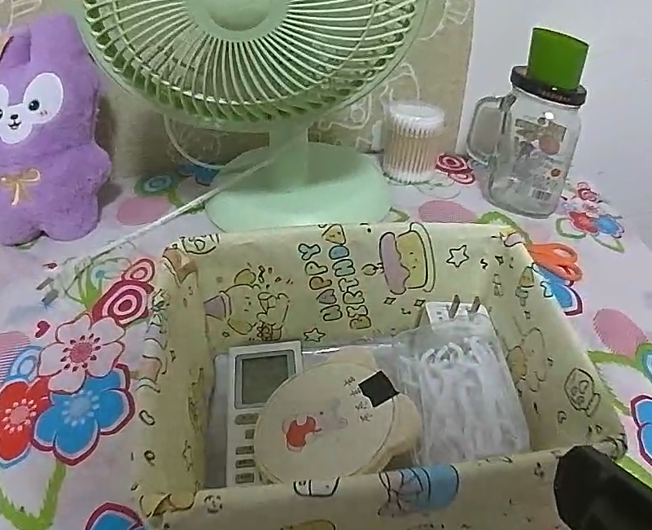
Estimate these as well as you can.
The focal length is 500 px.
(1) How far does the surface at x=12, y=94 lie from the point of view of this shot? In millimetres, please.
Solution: 383 millimetres
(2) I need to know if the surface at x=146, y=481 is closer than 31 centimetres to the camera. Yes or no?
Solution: yes
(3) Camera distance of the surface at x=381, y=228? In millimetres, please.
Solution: 275 millimetres
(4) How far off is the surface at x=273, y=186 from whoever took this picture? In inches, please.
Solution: 17.9 inches
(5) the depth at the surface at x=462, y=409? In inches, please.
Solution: 9.2 inches
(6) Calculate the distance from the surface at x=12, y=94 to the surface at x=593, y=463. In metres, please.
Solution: 0.498 metres
